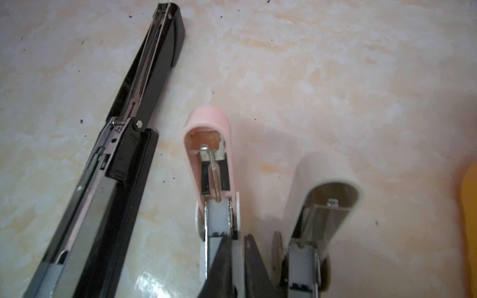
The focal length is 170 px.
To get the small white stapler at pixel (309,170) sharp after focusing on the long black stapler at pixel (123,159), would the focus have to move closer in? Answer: yes
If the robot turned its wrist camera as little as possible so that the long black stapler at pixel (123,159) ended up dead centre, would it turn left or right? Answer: left
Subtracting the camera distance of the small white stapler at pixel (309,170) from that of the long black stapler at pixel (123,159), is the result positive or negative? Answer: positive
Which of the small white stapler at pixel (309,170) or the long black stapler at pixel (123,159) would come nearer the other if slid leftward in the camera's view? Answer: the small white stapler
